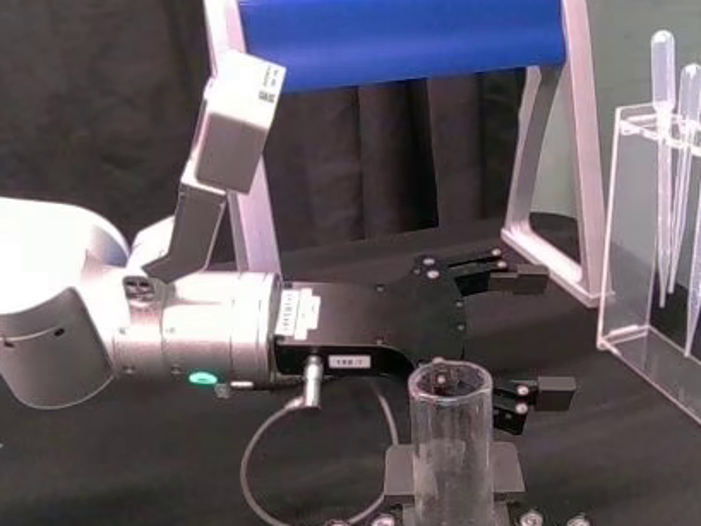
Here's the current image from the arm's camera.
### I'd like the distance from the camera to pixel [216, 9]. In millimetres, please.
454 mm

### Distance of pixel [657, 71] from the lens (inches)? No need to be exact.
16 in

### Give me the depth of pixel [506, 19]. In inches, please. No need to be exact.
20 in

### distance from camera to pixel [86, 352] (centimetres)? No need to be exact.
34 cm

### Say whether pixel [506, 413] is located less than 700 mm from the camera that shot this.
Yes

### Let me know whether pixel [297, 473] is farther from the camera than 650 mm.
No

